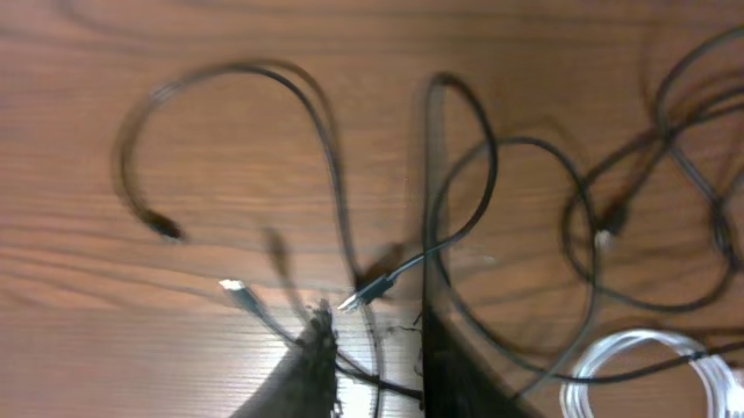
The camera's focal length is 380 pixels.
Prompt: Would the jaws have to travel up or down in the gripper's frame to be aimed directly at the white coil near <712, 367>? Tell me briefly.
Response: Move down.

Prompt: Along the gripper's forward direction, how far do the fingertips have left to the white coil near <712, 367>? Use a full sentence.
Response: The remaining forward travel before the fingers are even with the white coil near <712, 367> is 0.113 metres.

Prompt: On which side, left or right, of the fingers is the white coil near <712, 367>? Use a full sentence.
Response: With respect to the fingers, the white coil near <712, 367> is located on the right.

